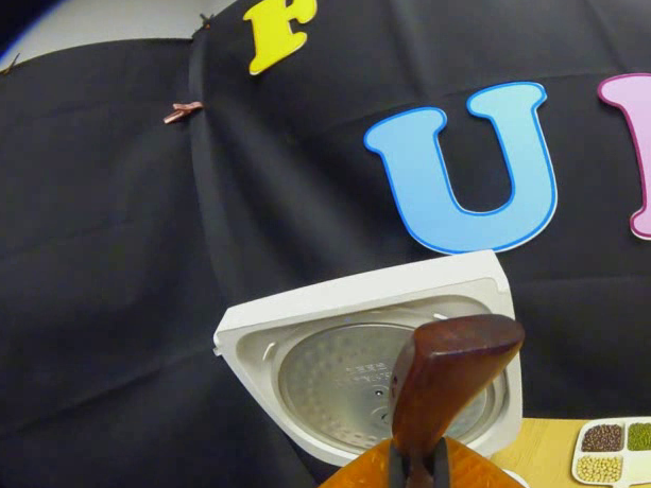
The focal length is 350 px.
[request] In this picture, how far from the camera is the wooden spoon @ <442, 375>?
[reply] around 7.8 centimetres
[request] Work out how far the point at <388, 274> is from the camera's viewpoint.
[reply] around 23.9 centimetres
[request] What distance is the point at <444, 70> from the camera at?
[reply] around 51.4 centimetres
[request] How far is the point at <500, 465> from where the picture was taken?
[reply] around 37.4 centimetres
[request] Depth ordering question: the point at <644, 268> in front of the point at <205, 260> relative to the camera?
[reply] yes
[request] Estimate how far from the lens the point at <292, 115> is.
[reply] around 67.8 centimetres
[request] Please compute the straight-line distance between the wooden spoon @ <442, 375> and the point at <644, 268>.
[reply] around 54.3 centimetres
